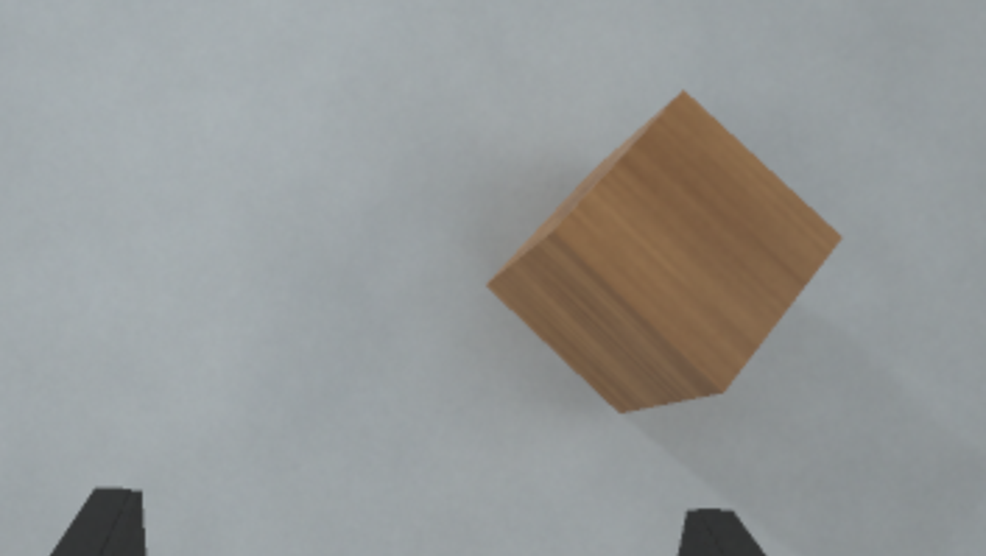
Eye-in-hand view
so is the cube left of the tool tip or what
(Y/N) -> N.
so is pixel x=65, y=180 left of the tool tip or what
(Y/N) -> Y.
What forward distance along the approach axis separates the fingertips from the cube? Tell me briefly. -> Roughly 5 centimeters.
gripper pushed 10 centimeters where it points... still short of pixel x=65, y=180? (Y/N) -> N.
